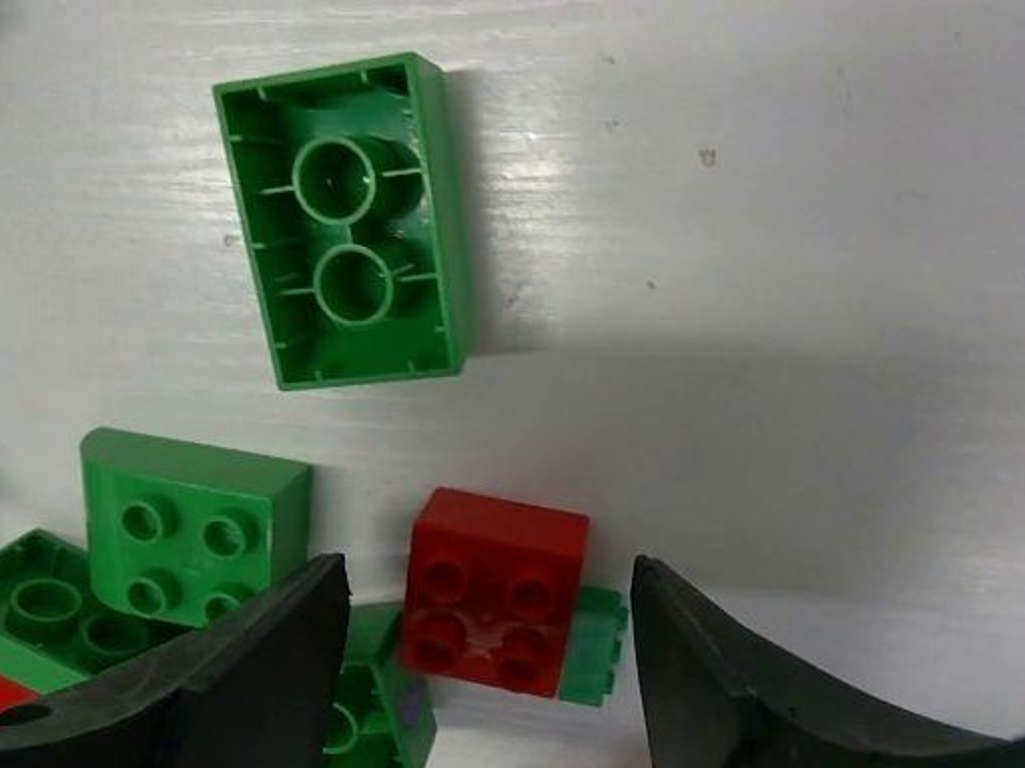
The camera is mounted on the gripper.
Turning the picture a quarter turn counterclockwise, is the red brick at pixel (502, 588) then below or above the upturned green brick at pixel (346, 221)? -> above
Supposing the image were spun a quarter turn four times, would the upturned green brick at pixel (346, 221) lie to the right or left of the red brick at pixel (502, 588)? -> left
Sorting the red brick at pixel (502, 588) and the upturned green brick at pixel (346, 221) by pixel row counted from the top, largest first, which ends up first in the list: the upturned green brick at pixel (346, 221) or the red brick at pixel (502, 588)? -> the red brick
